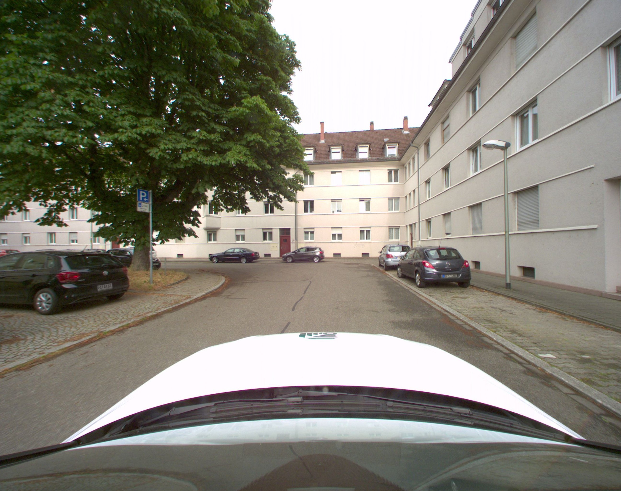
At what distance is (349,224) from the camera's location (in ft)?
82.1

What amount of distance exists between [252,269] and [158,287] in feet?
23.9

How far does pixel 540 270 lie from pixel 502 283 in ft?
3.99

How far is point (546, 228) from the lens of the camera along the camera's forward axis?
7.56 m

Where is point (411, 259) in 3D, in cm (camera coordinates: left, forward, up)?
(-379, 911, -57)

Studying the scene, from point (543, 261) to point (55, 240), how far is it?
45414mm

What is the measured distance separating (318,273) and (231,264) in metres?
10.1

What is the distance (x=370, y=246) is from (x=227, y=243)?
52.6 feet

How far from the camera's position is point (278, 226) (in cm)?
2579

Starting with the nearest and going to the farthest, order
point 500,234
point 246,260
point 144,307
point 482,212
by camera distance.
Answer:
point 144,307 < point 500,234 < point 482,212 < point 246,260

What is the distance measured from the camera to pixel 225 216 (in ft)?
87.1

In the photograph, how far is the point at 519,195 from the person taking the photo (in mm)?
8886

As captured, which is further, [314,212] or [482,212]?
[314,212]

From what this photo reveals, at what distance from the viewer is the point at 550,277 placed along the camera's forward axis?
742 cm

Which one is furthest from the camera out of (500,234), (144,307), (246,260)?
(246,260)

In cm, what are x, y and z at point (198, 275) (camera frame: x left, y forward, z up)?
(591, 1182, -157)

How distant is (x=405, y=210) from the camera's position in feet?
79.6

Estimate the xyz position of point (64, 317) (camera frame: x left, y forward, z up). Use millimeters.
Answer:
(5674, 5271, -1630)

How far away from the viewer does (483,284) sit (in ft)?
26.8

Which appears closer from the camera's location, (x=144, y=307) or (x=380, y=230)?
(x=144, y=307)

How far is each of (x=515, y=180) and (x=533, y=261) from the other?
3077 millimetres

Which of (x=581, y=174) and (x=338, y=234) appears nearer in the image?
(x=581, y=174)

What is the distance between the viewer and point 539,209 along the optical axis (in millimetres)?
7828
